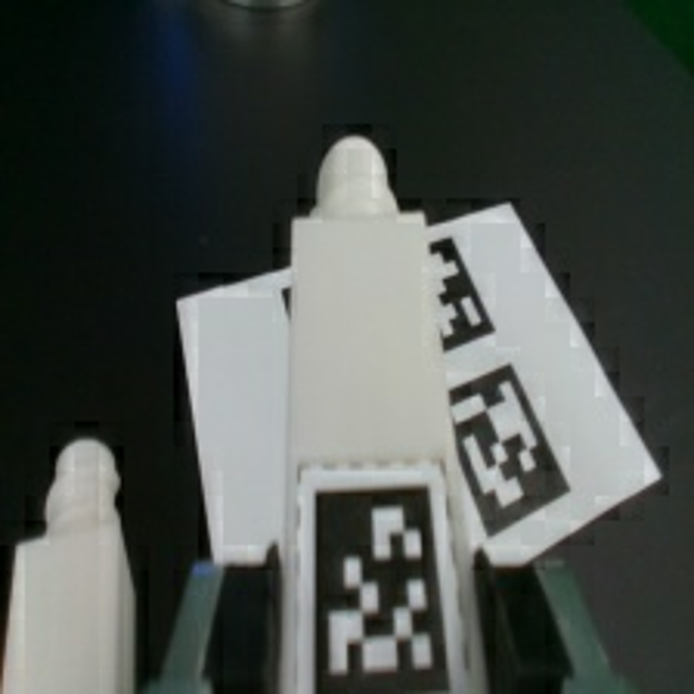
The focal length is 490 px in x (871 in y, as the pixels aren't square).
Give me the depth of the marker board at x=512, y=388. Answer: 25.6 centimeters
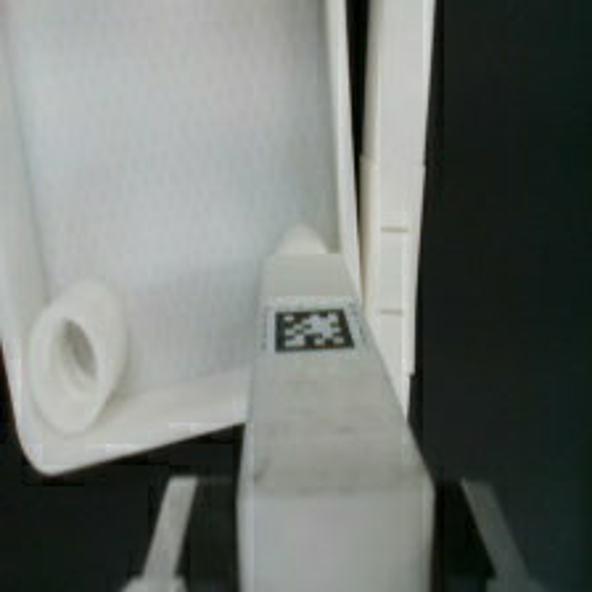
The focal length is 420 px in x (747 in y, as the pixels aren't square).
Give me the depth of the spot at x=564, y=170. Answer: 20.0 centimeters
